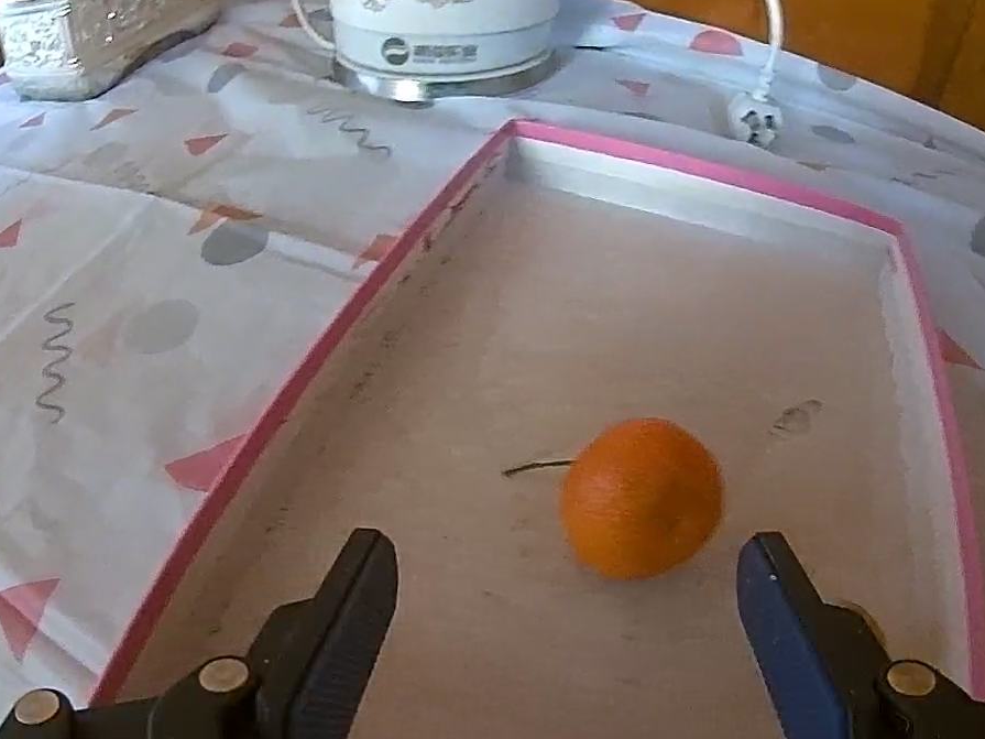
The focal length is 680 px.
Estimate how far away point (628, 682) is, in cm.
15.0
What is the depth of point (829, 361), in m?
0.243
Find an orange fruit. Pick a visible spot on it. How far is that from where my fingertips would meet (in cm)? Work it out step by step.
Where the fingertips would meet: pixel (562, 534), depth ≈ 13.1 cm
Orange fruit: pixel (639, 500), depth ≈ 15.0 cm
Ahead = object depth − fingertip depth = 15.0 − 13.1 = 1.9 cm
Right of the fingertips ≈ 1.7 cm
Down from the fingertips ≈ -0.3 cm
Distance = √(ahead² + right² + down²) = √(1.9² + 1.7² + (-0.3)²) = 2.6 cm
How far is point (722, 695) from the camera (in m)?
0.149
